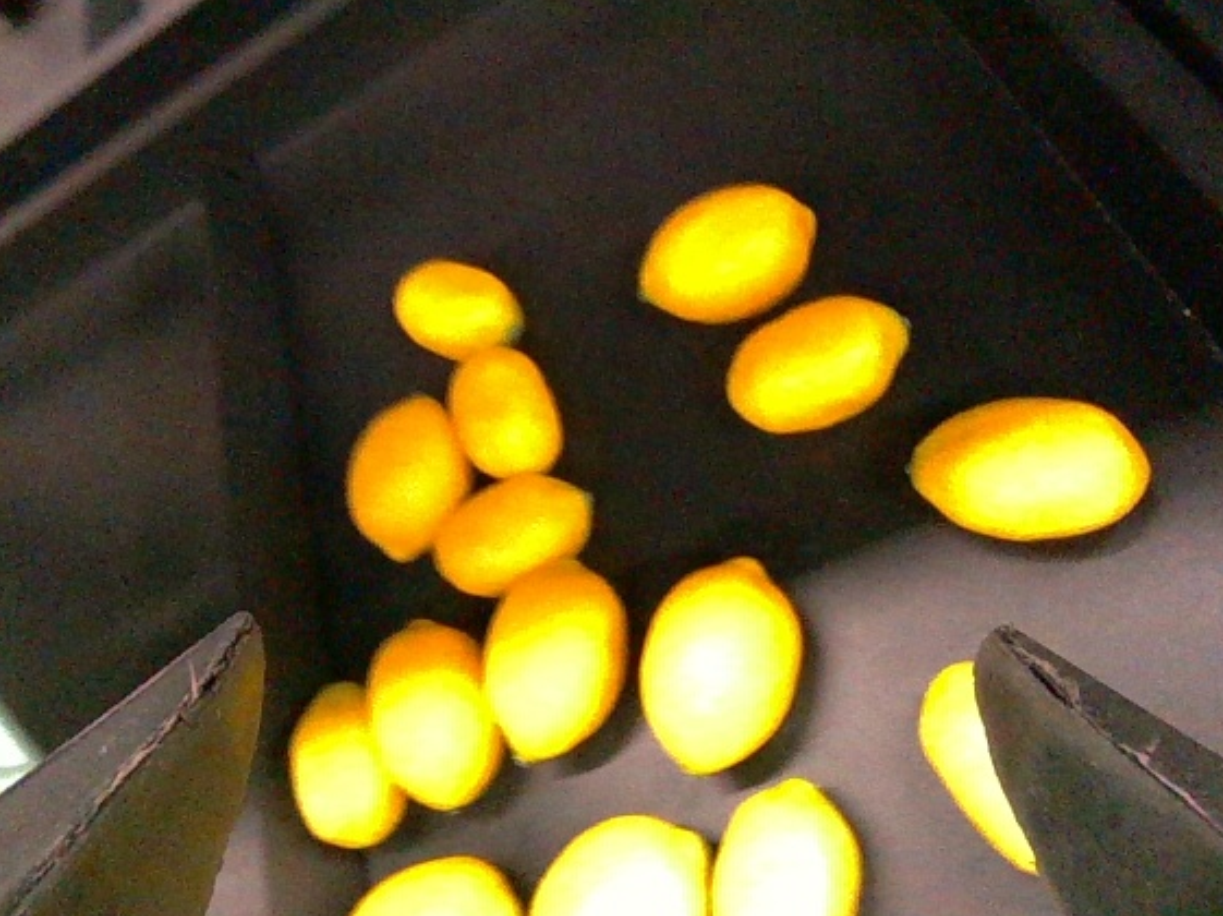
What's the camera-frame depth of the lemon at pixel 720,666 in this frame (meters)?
0.357 m
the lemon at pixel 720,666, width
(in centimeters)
7.9 cm
